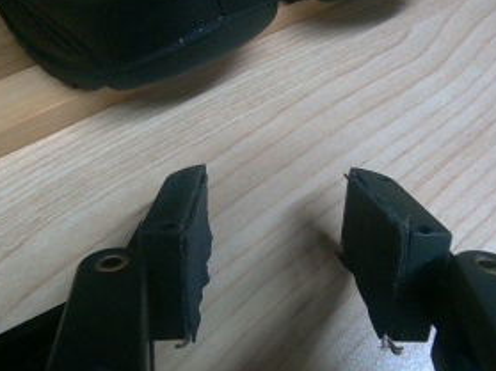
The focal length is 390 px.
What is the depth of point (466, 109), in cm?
14.1
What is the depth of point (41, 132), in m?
0.12
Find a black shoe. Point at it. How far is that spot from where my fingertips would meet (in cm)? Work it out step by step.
Where the fingertips would meet: pixel (274, 214), depth ≈ 11.4 cm
Black shoe: pixel (114, 32), depth ≈ 9.8 cm
Forward = object depth - fingertip depth = 9.8 - 11.4 = -1.6 cm
Right of the fingertips ≈ -4.2 cm
Down from the fingertips ≈ -4.7 cm
Straight-line distance = √(forward² + right² + down²) = √((-1.6)² + (-4.2)² + (-4.7)²) = 6.5 cm
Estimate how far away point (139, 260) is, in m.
0.07
